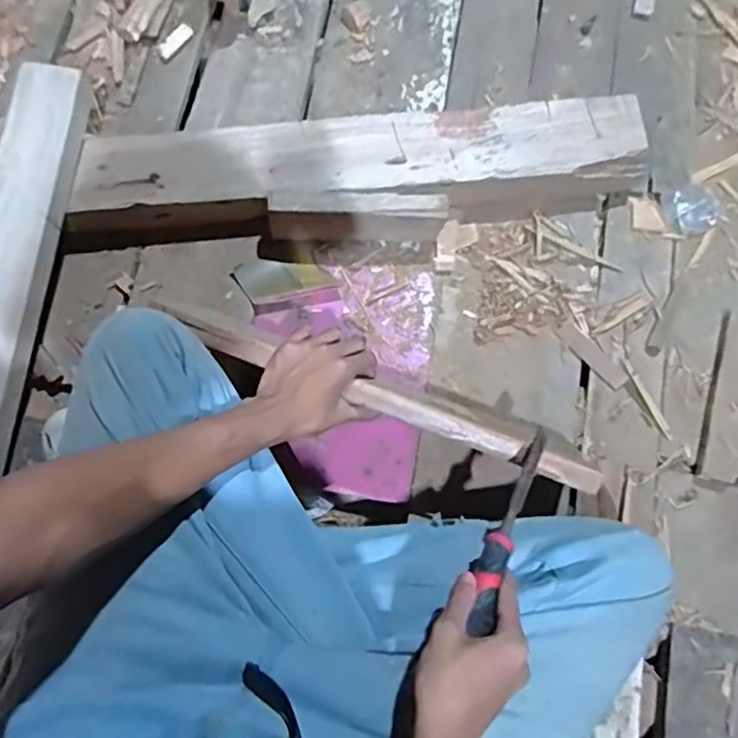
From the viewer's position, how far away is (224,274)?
0.746 meters

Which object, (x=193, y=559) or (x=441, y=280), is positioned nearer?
(x=193, y=559)

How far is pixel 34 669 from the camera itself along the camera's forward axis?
1.452 ft

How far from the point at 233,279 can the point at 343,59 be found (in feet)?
1.145

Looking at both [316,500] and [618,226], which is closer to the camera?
[316,500]

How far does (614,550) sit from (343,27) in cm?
74.9

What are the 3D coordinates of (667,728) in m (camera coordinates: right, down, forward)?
(0.307, 0.374, 0.621)

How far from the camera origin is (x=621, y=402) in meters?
0.727

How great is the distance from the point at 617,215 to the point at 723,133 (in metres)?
0.192

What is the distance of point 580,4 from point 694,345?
19.61 inches

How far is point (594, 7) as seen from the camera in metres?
0.888

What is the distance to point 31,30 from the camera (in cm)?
85.2

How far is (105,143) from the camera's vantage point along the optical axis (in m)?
0.740

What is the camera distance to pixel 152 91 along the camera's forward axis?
0.826 m

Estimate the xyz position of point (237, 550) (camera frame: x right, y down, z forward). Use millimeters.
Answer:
(-117, 161, 516)

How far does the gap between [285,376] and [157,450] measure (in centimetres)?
16.5

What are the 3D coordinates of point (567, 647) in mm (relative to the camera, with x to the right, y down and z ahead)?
(162, 230, 492)

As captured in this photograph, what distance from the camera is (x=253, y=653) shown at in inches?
18.55

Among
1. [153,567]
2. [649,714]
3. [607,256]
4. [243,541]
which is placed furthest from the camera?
[607,256]

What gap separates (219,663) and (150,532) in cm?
11.8

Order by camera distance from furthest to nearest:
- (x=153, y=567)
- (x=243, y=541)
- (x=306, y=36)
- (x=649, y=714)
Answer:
(x=306, y=36), (x=649, y=714), (x=243, y=541), (x=153, y=567)

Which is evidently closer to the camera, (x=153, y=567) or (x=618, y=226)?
(x=153, y=567)

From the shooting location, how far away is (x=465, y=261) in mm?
768
